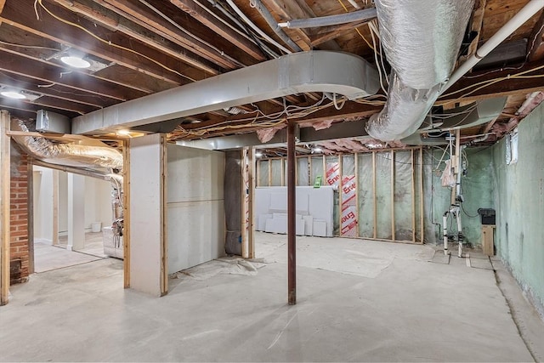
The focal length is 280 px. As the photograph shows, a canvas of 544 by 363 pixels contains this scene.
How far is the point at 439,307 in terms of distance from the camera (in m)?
2.88

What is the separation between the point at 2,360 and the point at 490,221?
267 inches

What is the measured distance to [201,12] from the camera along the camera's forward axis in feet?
4.75

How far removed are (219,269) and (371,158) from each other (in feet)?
14.4

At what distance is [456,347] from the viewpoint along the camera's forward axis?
2.17 metres

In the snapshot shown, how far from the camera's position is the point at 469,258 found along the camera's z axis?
479cm

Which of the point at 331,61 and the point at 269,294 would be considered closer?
the point at 331,61

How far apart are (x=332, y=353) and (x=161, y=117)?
2.42 m

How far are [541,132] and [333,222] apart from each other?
15.4ft

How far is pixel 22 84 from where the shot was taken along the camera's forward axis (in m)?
2.46

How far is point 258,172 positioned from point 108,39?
21.6 ft

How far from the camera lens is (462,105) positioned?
3.17m

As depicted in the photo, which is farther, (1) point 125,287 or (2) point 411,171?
(2) point 411,171

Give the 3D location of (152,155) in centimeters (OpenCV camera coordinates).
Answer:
(-143, -31, 334)

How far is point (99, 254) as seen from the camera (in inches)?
209

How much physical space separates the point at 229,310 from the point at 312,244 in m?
3.47

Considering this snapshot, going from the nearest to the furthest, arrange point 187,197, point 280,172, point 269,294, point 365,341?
point 365,341 < point 269,294 < point 187,197 < point 280,172

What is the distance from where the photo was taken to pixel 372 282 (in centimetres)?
362

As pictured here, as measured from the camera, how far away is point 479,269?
418 cm

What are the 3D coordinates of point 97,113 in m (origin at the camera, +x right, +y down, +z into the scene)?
(-1.90, -0.74, 3.04)

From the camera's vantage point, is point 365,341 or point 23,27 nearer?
point 23,27

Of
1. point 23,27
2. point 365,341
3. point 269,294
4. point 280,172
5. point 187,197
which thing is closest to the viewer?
point 23,27

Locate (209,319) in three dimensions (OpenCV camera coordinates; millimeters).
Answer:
(-589, 1299, 2635)
